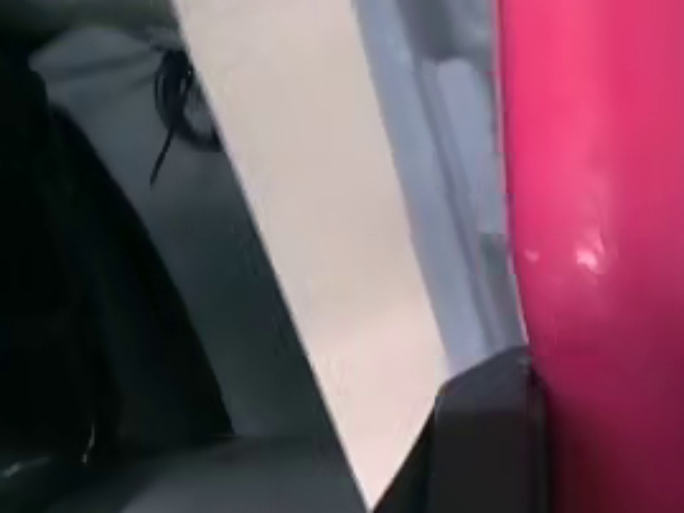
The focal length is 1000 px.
<question>How far from the camera would you say the pink screwdriver located at (606, 49) is? Report lengths in inches.</question>
<answer>3.2 inches</answer>
<question>Judging from the image, how far is the point at (375, 49) from the pink screwdriver located at (606, 49)? Report lengths in inches.</question>
<answer>4.0 inches</answer>
<question>Which has more distance from the camera: the point at (268, 21) or the point at (624, 318)?</question>
<answer>the point at (268, 21)</answer>
